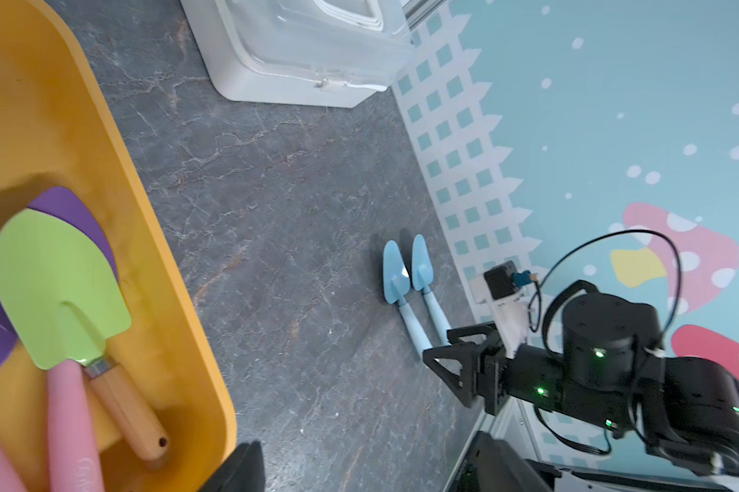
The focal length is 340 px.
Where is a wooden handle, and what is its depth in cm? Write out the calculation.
Position in the image: (125, 404)
Opposite edges: (105, 372), (160, 457)
Span in pixels = sqrt((160 - 105)**2 + (457 - 372)**2) = 101 px
True span ~ 7.1 cm
Depth = focal length * true span / span in pixels = 340 * 7.1 / 101 = 23.9 cm
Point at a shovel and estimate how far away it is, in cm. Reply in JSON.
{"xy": [55, 283], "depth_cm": 23.8}
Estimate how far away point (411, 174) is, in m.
0.67
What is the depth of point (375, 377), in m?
0.48
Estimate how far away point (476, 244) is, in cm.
76.8
